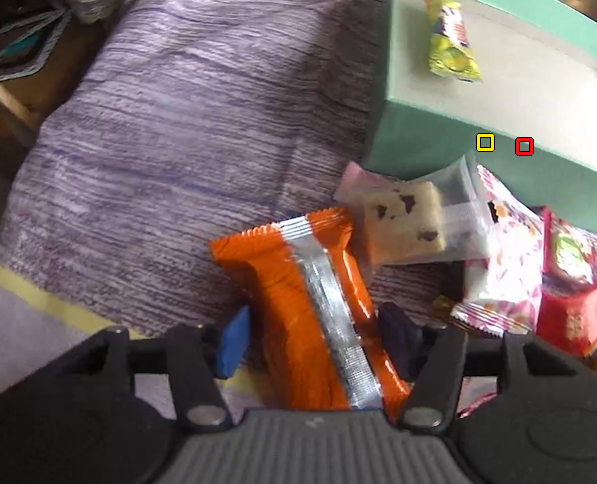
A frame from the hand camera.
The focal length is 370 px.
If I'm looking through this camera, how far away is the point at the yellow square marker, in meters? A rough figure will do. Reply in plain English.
0.16 m, roughly.
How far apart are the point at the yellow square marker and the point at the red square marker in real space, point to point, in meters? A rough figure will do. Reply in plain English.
roughly 0.02 m
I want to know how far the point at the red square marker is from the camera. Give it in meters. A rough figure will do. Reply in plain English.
Roughly 0.15 m.
